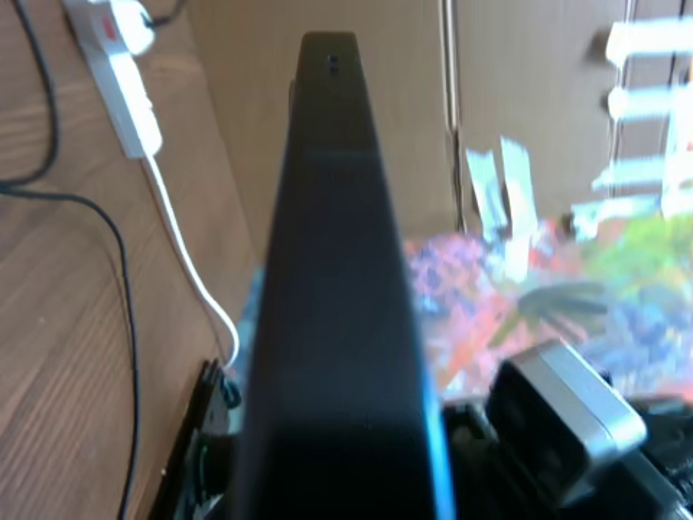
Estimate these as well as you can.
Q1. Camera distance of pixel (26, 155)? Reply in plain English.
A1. It's about 342 millimeters away.

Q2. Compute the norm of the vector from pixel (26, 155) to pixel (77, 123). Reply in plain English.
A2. roughly 85 millimeters

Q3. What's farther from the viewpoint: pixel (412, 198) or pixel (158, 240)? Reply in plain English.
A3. Pixel (412, 198), I'd say.

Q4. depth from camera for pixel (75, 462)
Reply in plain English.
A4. Maybe 347 millimeters.

